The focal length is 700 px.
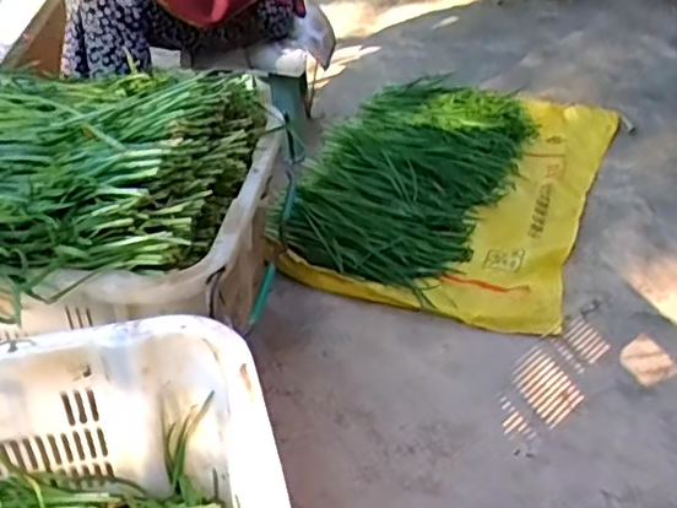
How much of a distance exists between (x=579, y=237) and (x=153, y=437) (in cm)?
93.2

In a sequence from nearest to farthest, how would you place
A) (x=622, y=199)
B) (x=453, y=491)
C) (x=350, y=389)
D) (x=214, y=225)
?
1. (x=214, y=225)
2. (x=453, y=491)
3. (x=350, y=389)
4. (x=622, y=199)

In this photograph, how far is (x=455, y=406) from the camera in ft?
3.27

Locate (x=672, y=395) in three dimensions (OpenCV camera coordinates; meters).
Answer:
(0.484, 0.205, 1.010)

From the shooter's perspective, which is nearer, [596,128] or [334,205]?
[334,205]

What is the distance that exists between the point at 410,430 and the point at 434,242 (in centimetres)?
39.5

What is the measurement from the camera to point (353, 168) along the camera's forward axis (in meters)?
1.40

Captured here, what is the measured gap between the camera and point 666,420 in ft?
3.21

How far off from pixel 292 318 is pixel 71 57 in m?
0.60

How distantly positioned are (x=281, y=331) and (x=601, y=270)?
584 millimetres

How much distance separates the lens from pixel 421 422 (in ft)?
3.19

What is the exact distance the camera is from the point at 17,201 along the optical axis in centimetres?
68.1

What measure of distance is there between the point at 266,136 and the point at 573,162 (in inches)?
33.58

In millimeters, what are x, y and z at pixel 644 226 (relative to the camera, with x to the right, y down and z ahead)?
(595, -54, 1354)

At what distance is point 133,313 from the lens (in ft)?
2.38

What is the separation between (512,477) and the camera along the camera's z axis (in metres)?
0.90

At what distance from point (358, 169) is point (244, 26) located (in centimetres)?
34.9

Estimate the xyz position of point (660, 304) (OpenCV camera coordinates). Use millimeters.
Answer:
(540, 85, 1169)

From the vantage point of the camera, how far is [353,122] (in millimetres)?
1523

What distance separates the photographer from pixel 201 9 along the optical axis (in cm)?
125.1

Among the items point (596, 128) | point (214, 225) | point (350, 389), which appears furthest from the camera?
point (596, 128)

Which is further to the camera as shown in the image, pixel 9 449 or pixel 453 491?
pixel 453 491

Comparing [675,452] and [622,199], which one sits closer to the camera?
[675,452]
